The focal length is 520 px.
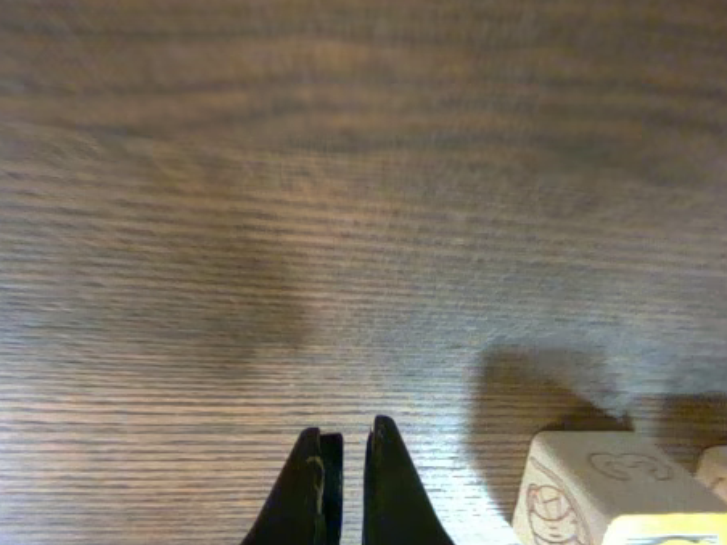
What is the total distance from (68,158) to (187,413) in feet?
0.190

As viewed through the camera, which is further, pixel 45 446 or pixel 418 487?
pixel 45 446

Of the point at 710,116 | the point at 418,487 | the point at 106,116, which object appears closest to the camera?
the point at 418,487

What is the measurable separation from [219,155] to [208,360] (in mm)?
43

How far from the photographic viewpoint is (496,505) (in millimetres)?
136

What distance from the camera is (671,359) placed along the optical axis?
134mm

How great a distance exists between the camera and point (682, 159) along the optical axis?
0.396ft

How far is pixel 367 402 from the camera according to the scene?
0.121 m

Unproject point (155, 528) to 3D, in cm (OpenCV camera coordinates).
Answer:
(-4.8, 5.9, 11.8)

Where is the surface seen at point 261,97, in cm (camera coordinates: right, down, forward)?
(-2.0, -3.4, 9.9)

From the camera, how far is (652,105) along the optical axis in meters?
0.116

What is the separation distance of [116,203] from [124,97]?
20mm

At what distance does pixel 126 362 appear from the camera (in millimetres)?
107

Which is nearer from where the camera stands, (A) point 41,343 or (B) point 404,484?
(B) point 404,484

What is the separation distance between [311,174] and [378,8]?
34 mm

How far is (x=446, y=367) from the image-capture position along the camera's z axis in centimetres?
12.2

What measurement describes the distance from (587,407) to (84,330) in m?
0.119

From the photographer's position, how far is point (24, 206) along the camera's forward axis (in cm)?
9.5

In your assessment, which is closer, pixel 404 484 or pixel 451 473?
pixel 404 484

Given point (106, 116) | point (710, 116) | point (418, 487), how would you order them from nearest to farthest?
point (418, 487) < point (106, 116) < point (710, 116)

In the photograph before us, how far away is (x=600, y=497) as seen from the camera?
0.360ft

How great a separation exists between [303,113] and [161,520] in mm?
97

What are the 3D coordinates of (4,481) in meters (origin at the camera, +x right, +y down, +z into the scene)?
(-0.078, 0.045, 0.108)
